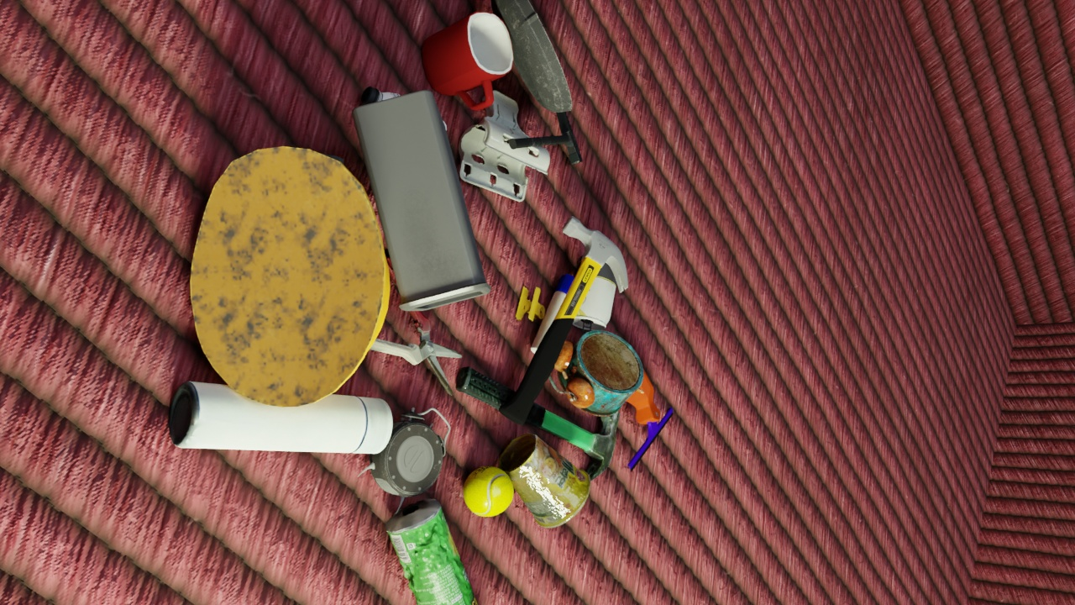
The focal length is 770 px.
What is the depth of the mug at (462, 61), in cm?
103.6
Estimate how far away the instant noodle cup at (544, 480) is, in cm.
107.3
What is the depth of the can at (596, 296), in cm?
120.2
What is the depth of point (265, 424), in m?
0.796
